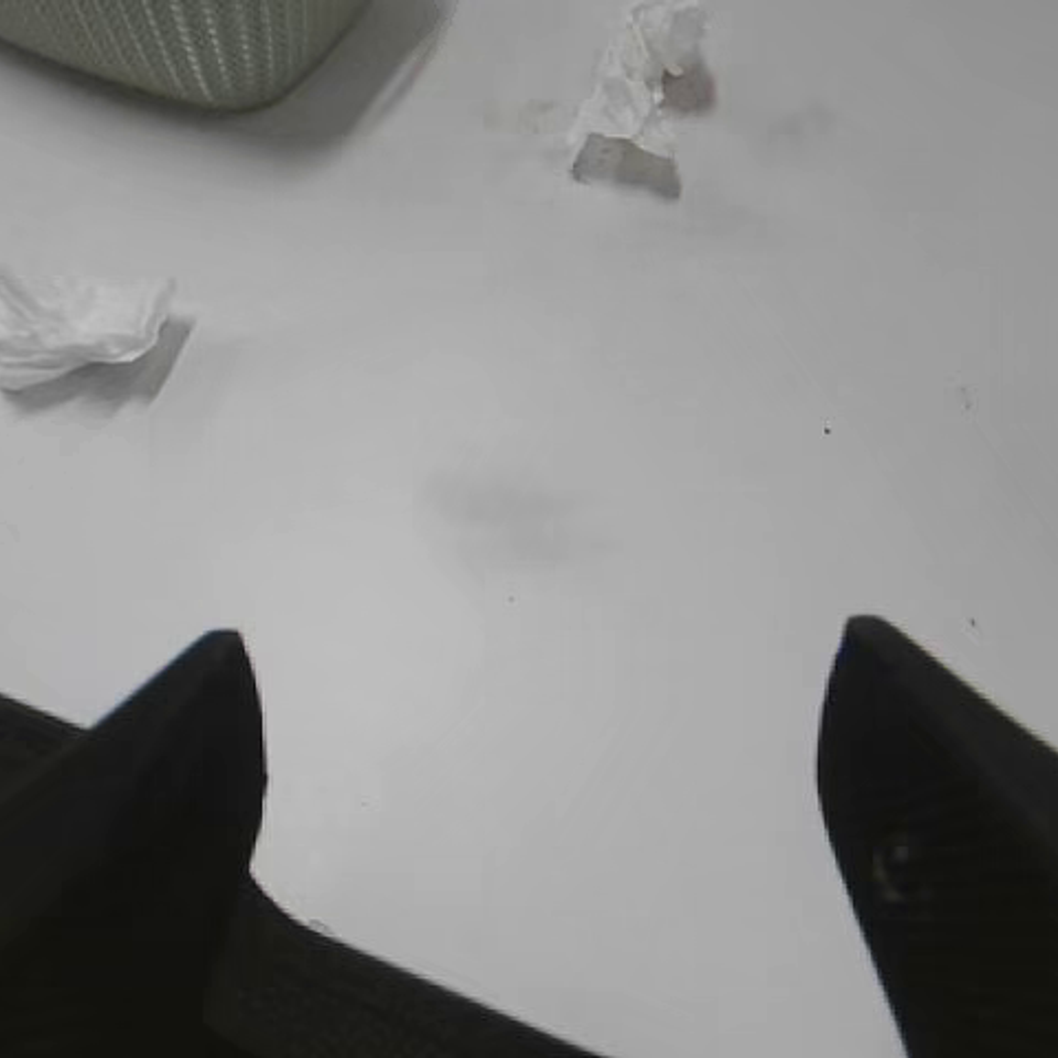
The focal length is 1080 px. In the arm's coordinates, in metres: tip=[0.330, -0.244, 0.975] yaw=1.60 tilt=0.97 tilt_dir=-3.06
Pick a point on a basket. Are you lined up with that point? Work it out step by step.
Basket: pixel (206, 54)
Where the gripper would land if it went straight down: (594, 960)
Error right in the picture ≈ -0.130 m
Error up in the picture ≈ 0.306 m
Picture right, in the arm's axes = (cos(yaw), sin(yaw)) = (cos(1.60), sin(1.60)) = (-0.029, 1.000)
Picture up, in the arm's axes = (-sin(yaw), cos(yaw)) = (-1.000, -0.029)
Move = error right × picture right + error up × picture up = -0.130 × (-0.029, 1.000) + 0.306 × (-1.000, -0.029) = (-0.302, -0.139) m
New position = tip + move = (0.330, -0.244) + (-0.302, -0.139) = (0.028, -0.383) m
Distance to move = √((-0.302)² + (-0.139)²) = 0.332 m
Lined up (within 0.02 m)? 0.332 ≥ 0.02, so no
